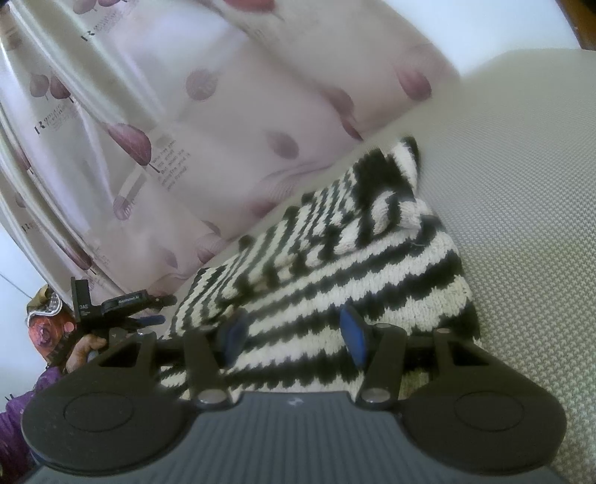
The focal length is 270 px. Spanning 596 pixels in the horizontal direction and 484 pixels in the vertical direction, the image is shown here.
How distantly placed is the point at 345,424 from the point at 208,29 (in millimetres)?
656

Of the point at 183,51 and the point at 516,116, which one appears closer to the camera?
the point at 516,116

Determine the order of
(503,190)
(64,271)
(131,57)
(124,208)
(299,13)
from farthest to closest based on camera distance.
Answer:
(64,271) → (124,208) → (131,57) → (299,13) → (503,190)

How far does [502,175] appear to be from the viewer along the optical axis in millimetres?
155

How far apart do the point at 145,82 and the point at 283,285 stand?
58.7 centimetres

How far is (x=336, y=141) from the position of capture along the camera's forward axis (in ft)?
1.772

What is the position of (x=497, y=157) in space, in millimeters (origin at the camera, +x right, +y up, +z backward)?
(164, 73, -171)

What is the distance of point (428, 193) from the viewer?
21.6 centimetres

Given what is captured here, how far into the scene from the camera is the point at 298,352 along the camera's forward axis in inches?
6.84

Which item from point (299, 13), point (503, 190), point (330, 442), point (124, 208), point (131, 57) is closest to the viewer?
point (330, 442)

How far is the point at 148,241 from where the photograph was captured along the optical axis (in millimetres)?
795

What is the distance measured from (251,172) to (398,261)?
506mm

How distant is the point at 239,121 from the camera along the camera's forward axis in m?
0.547

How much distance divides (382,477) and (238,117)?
61.6 centimetres

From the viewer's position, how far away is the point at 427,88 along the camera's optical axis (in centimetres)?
43.2

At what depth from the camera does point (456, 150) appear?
0.752 feet

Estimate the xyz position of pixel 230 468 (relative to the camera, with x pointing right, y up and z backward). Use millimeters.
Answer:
(-11, -38, -36)

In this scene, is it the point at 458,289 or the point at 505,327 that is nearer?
the point at 505,327

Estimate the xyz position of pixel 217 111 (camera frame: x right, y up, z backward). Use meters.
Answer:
(-0.168, 0.299, -0.537)

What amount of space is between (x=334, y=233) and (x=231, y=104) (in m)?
0.438

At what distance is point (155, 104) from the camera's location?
519 millimetres

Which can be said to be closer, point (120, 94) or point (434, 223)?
point (434, 223)

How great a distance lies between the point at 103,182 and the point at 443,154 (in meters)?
0.874
